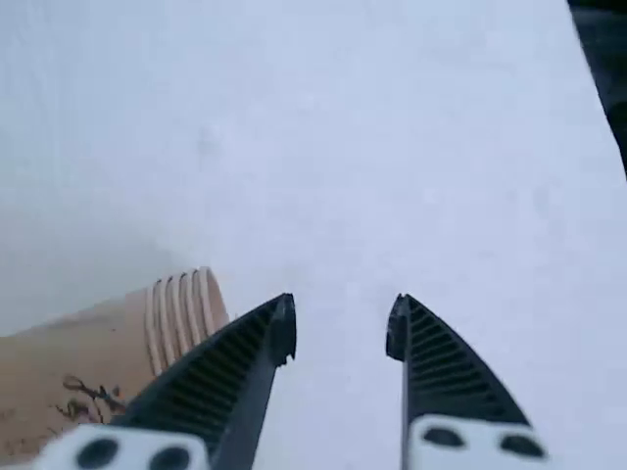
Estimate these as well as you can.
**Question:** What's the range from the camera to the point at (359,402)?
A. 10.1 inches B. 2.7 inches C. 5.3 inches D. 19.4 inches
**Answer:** A

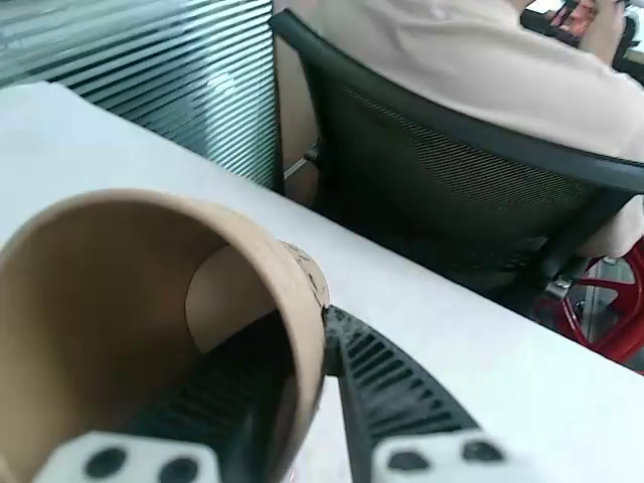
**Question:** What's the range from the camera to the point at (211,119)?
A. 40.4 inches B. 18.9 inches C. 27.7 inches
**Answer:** A

